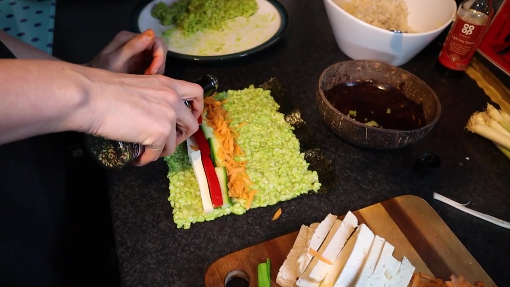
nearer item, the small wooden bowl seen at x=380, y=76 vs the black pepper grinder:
The black pepper grinder
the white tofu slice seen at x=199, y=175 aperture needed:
0.4 inches
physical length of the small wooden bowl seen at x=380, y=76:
5.8 inches
